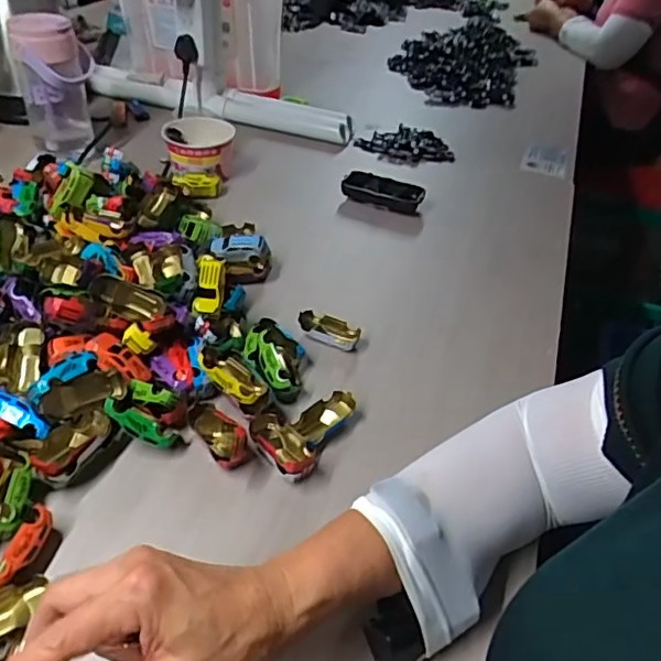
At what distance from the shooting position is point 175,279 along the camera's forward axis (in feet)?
1.879

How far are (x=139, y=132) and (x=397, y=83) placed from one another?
0.429m

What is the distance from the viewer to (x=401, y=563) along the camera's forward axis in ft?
1.205

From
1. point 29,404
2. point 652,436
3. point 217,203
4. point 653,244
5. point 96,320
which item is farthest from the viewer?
point 653,244

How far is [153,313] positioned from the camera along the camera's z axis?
1.818ft

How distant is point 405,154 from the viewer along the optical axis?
0.878 meters

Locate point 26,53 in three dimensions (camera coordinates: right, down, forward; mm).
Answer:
(-377, -344, 763)

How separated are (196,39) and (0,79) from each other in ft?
0.991

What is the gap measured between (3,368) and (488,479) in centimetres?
42.1

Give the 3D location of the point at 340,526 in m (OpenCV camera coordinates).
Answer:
(0.006, 0.119, 0.374)

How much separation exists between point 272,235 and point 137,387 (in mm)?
293

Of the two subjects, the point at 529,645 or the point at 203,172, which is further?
the point at 203,172

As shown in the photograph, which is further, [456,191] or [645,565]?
[456,191]

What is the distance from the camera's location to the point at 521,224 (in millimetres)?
789

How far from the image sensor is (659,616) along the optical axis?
0.741 feet

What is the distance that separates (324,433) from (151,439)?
0.142 meters

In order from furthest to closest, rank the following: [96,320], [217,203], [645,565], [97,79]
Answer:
[97,79] → [217,203] → [96,320] → [645,565]

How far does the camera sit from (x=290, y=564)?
347 millimetres

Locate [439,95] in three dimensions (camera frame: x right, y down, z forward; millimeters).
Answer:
(174, -378, 988)

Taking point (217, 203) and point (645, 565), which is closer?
point (645, 565)

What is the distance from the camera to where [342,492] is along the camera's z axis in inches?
19.29

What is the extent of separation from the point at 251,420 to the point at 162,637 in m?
0.229

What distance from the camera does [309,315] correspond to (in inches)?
24.35
